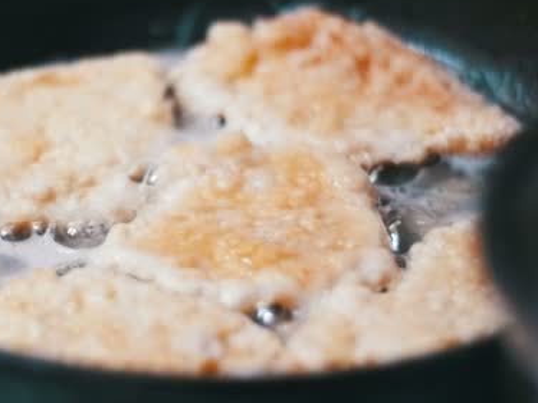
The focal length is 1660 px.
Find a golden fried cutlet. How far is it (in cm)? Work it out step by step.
Position in the image: (337, 89)
Edge pixels: (179, 64), (515, 127)
Span in pixels = sqrt((515 - 179)**2 + (127 - 64)**2) = 342 px
True span ~ 10.5 cm
Depth = focal length * true span / span in pixels = 1660 * 10.5 / 342 = 51.0 cm
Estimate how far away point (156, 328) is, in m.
0.408
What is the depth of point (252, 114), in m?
0.502
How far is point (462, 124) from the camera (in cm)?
49.5
